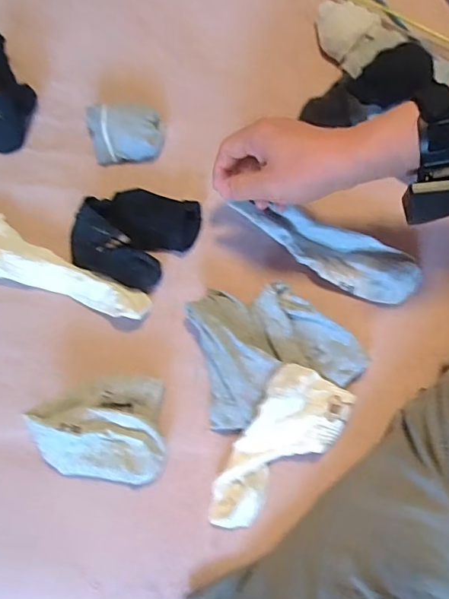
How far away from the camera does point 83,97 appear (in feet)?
2.11

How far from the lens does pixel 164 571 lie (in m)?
0.44

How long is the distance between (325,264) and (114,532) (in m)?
0.34

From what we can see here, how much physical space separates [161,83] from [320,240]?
0.30 meters

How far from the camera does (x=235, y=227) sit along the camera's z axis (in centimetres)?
55.1

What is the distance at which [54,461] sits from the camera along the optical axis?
17.52 inches

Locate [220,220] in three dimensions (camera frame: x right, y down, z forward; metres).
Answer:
(-0.004, -0.090, 0.552)

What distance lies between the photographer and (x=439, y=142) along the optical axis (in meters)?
0.37

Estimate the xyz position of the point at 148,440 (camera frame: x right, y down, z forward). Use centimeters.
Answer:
(-7.2, 13.5, 44.8)

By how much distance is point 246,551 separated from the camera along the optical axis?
43.5cm

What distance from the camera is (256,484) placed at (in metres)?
0.44

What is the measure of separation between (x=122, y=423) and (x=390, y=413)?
0.28 meters

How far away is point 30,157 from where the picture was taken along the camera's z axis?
0.60 metres

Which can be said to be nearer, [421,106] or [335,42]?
[421,106]

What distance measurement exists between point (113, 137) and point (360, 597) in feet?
1.75

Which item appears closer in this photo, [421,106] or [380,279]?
[421,106]

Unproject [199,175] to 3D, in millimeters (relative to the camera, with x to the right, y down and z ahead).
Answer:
(-28, -145, 576)

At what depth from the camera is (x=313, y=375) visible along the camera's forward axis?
47.7cm

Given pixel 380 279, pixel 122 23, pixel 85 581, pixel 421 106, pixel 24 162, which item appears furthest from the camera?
pixel 122 23

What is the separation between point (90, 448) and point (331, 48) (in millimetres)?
573

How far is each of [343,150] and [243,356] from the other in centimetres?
20.9

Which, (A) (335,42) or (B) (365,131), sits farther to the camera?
(A) (335,42)

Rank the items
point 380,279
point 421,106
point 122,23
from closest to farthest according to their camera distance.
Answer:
point 421,106, point 380,279, point 122,23
